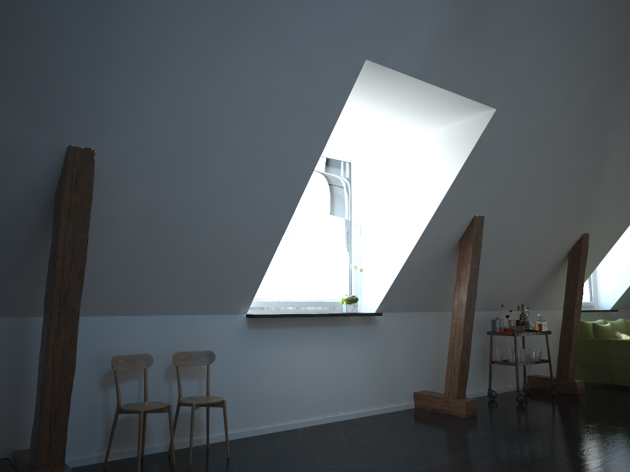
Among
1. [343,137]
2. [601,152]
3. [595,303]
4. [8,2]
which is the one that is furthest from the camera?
[595,303]

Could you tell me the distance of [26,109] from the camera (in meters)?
2.68

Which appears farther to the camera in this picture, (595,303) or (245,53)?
(595,303)

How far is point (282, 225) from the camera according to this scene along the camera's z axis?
398 centimetres

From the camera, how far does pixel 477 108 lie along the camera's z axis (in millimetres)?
4351

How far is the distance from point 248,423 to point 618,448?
2743 mm

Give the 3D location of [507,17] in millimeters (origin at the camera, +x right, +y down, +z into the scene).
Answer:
(1360, -1543, 3848)

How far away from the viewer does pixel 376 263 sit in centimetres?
530

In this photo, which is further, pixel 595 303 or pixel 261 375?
pixel 595 303

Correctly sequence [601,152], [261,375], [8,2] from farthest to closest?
[601,152]
[261,375]
[8,2]

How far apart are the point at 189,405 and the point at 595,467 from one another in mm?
2689

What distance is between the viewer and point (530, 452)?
3.83m

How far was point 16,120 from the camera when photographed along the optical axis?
8.83 ft

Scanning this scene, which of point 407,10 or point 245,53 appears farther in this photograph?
point 407,10

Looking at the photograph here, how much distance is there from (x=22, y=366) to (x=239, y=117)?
79.7 inches

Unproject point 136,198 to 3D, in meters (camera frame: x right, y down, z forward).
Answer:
(-1.07, -0.23, 3.27)

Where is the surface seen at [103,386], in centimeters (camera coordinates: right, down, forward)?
(-141, 101, 364)

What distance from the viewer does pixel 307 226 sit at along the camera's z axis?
21354mm

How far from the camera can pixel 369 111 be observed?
442cm

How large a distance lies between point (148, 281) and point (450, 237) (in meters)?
2.81

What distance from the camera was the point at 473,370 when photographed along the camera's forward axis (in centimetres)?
613

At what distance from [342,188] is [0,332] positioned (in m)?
8.27

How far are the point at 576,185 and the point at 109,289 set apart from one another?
4.67 m
